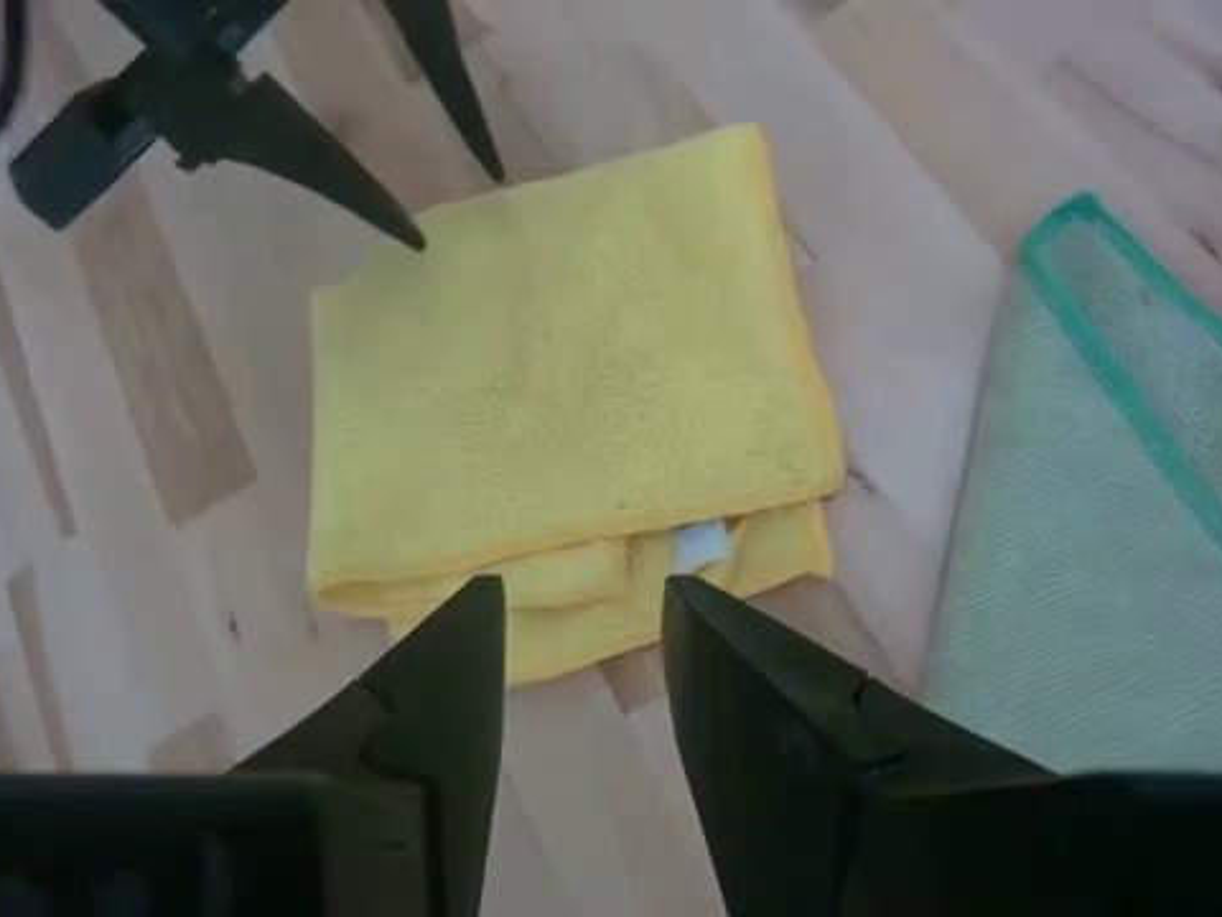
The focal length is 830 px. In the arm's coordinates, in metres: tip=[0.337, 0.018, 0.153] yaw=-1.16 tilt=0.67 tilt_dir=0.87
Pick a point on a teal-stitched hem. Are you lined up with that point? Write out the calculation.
Teal-stitched hem: pixel (1080, 212)
Spot straight below the gripper: (712, 641)
Offset right in the image: about 0.117 m
Offset up in the image: about 0.127 m
Image right, in the arm's axes = (cos(yaw), sin(yaw)) = (cos(-1.16), sin(-1.16)) = (0.399, -0.917)
Image up, in the arm's axes = (-sin(yaw), cos(yaw)) = (0.917, 0.399)
Move = offset right * image right + offset up * image up = 0.117 * (0.399, -0.917) + 0.127 * (0.917, 0.399) = (0.163, -0.057) m
Target = tip + move = (0.337, 0.018) + (0.163, -0.057) = (0.500, -0.039) m
Distance to move = sqrt(0.163^2 + (-0.057)^2) = 0.173 m
Lined up (within 0.02 m)? 0.173 >= 0.02, so no
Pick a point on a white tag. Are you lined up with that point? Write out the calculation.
White tag: pixel (701, 538)
Spot straight below the gripper: (712, 641)
Offset right in the image: about 0.000 m
Offset up in the image: about 0.032 m
Image right, in the arm's axes = (cos(yaw), sin(yaw)) = (cos(-1.16), sin(-1.16)) = (0.399, -0.917)
Image up, in the arm's axes = (-sin(yaw), cos(yaw)) = (0.917, 0.399)
Move = offset right * image right + offset up * image up = 0.000 * (0.399, -0.917) + 0.032 * (0.917, 0.399) = (0.029, 0.013) m
Target = tip + move = (0.337, 0.018) + (0.029, 0.013) = (0.366, 0.031) m
Distance to move = sqrt(0.029^2 + 0.013^2) = 0.032 m
Lined up (within 0.02 m)? 0.032 >= 0.02, so no
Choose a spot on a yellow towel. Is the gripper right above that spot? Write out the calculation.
Yellow towel: pixel (571, 398)
Spot straight below the gripper: (712, 641)
Offset right in the image: about -0.040 m
Offset up in the image: about 0.078 m
Image right, in the arm's axes = (cos(yaw), sin(yaw)) = (cos(-1.16), sin(-1.16)) = (0.399, -0.917)
Image up, in the arm's axes = (-sin(yaw), cos(yaw)) = (0.917, 0.399)
Move = offset right * image right + offset up * image up = -0.040 * (0.399, -0.917) + 0.078 * (0.917, 0.399) = (0.056, 0.068) m
Target = tip + move = (0.337, 0.018) + (0.056, 0.068) = (0.393, 0.086) m
Distance to move = sqrt(0.056^2 + 0.068^2) = 0.088 m
Lined up (within 0.02 m)? 0.088 >= 0.02, so no
